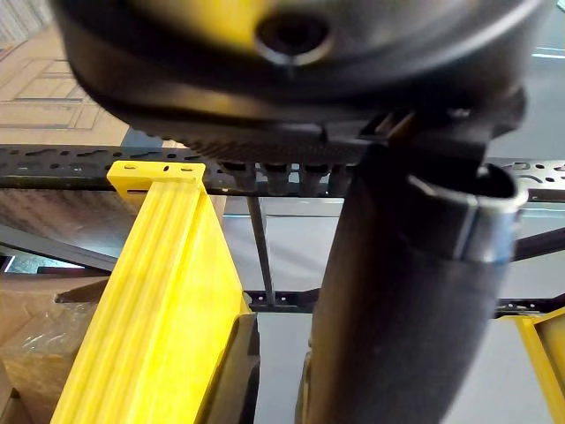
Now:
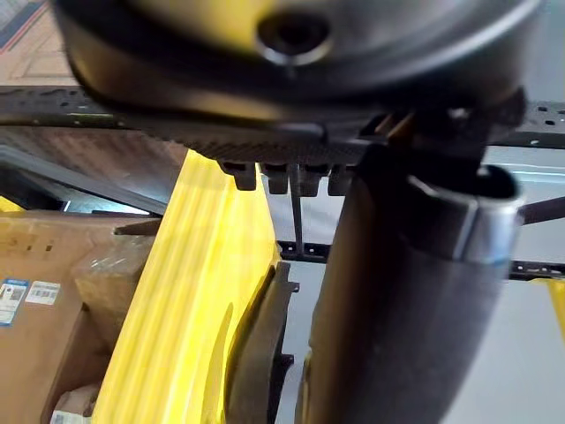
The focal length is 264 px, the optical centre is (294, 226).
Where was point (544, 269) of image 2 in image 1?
[510, 305]
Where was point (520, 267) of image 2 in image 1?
hidden
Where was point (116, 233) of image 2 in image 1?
[57, 301]
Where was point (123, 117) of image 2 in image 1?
on the gripper
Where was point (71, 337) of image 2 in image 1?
out of view
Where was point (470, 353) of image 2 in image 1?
on the gripper
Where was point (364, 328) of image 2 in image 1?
on the gripper
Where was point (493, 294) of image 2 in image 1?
on the gripper
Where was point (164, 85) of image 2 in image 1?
on the gripper
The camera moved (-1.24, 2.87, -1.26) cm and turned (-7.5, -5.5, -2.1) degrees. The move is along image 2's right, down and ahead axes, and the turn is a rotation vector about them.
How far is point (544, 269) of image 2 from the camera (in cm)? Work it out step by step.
Match in image 1: (510, 305)
Lens distortion: small
Corrected for the turn = (510, 305) rotated by (7.5, 5.5, 2.1) degrees = (545, 282)
Parallax in y = 282 - 269 = 13 px
Pixels from centre = 282 - 226 = 56 px
Depth = (focal length × move down - pixels from centre × move ahead) / parallax = (264 × 2.87 - 56 × (-1.26)) / 13 = (757.68 - (-70.56)) / 13 = 828.24 / 13 = 63.7 cm
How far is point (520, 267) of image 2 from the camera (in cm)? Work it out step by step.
Match in image 1: hidden, so can't triangulate
Depth ≈ 62.9 cm
